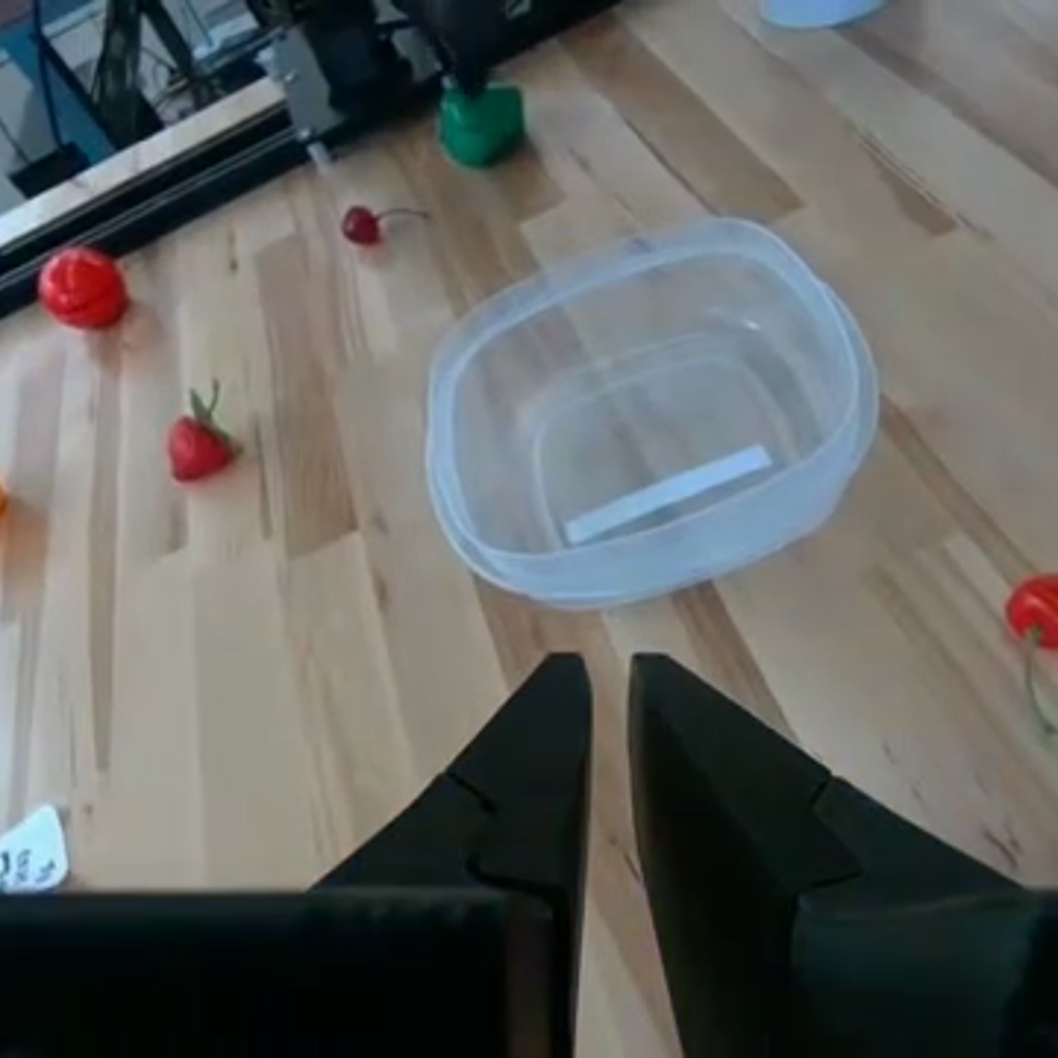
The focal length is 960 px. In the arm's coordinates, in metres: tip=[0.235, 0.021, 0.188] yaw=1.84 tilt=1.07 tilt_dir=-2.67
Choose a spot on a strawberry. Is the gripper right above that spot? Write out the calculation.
Strawberry: at (207, 451)
Spot straight below the gripper: (834, 1055)
Gap right in the image ~ -0.258 m
Gap up in the image ~ 0.293 m
Image right, in the arm's axes = (cos(yaw), sin(yaw)) = (cos(1.84), sin(1.84)) = (-0.266, 0.964)
Image up, in the arm's axes = (-sin(yaw), cos(yaw)) = (-0.964, -0.266)
Move = gap right * image right + gap up * image up = -0.258 * (-0.266, 0.964) + 0.293 * (-0.964, -0.266) = (-0.214, -0.327) m
Goal = tip + move = (0.235, 0.021) + (-0.214, -0.327) = (0.021, -0.306) m
Distance to move = sqrt((-0.214)**2 + (-0.327)**2) = 0.391 m
Lined up (within 0.02 m)? 0.391 >= 0.02, so no
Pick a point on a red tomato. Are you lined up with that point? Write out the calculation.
Red tomato: at (1053, 603)
Spot straight below the gripper: (834, 1055)
Gap right in the image ~ 0.090 m
Gap up in the image ~ 0.115 m
Image right, in the arm's axes = (cos(yaw), sin(yaw)) = (cos(1.84), sin(1.84)) = (-0.266, 0.964)
Image up, in the arm's axes = (-sin(yaw), cos(yaw)) = (-0.964, -0.266)
Move = gap right * image right + gap up * image up = 0.090 * (-0.266, 0.964) + 0.115 * (-0.964, -0.266) = (-0.135, 0.056) m
Goal = tip + move = (0.235, 0.021) + (-0.135, 0.056) = (0.100, 0.077) m
Distance to move = sqrt((-0.135)**2 + 0.056**2) = 0.146 m
Lined up (within 0.02 m)? 0.146 >= 0.02, so no
